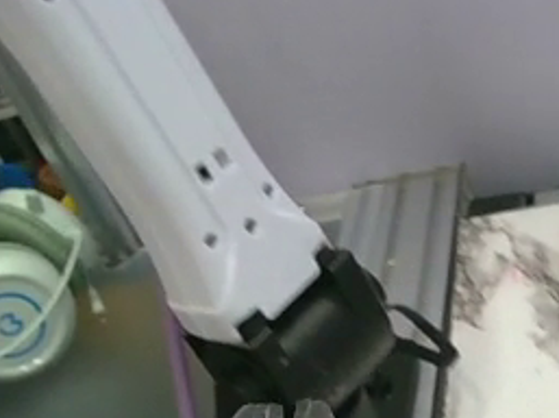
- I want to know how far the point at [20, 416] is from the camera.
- About 62.1 centimetres
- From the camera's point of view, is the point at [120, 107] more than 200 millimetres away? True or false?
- True
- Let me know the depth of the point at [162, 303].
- About 67.4 centimetres
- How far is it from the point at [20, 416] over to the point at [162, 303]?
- About 13.5 centimetres
